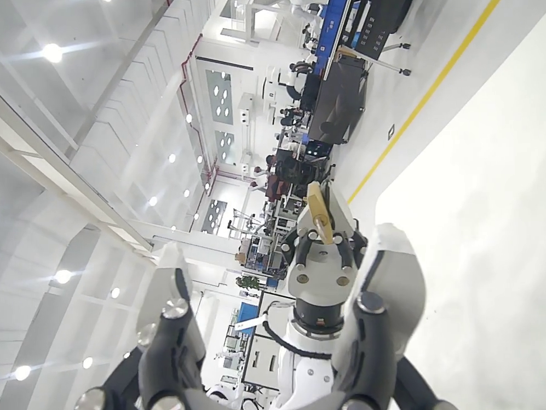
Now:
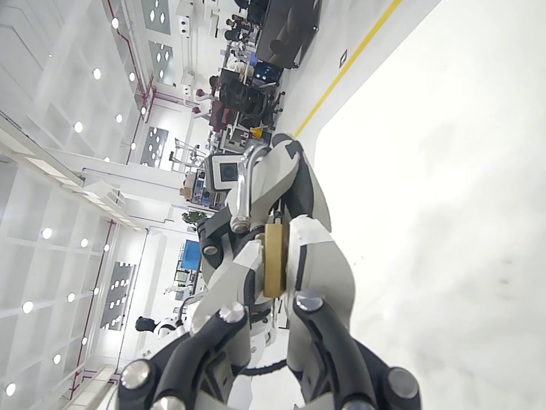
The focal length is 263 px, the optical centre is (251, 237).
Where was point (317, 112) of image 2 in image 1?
[369, 180]
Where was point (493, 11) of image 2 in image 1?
[527, 90]
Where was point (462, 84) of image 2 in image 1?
[509, 150]
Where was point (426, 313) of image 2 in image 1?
[506, 362]
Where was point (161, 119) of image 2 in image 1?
[221, 193]
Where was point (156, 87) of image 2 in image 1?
[219, 167]
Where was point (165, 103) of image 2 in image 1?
[226, 180]
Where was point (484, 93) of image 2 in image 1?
[530, 156]
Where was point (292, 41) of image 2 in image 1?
[341, 121]
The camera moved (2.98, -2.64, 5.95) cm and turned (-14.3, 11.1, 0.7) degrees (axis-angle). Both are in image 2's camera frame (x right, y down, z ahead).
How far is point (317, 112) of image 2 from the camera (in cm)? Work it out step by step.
In image 1: (369, 180)
Lens distortion: small
Corrected for the turn = (369, 180) rotated by (14.3, -11.1, -0.7) degrees = (318, 111)
Shift in x = 318 - 317 = 1 px, too small to triangulate
Estimated depth ~ 267.5 cm
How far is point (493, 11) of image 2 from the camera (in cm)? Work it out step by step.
In image 1: (527, 90)
Lens distortion: too large to triangulate
Estimated depth ~ 25.2 cm
